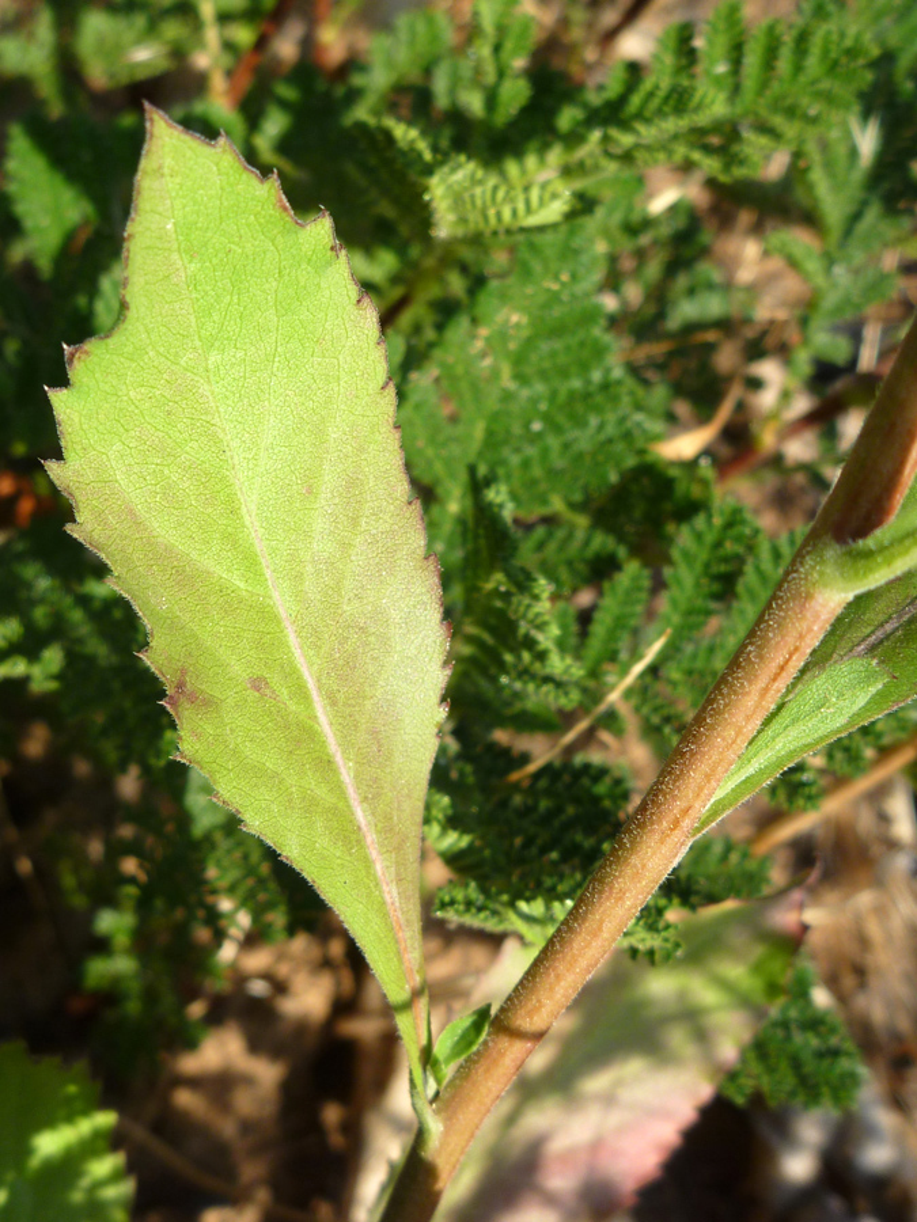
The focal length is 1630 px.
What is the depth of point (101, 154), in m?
0.19
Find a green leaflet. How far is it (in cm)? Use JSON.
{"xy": [269, 531], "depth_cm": 11.2}
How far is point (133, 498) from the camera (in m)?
0.11
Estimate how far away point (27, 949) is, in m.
0.21
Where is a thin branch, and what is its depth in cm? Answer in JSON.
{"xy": [594, 713], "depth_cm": 16.2}
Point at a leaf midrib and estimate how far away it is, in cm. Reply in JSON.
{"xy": [299, 653], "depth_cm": 11.5}
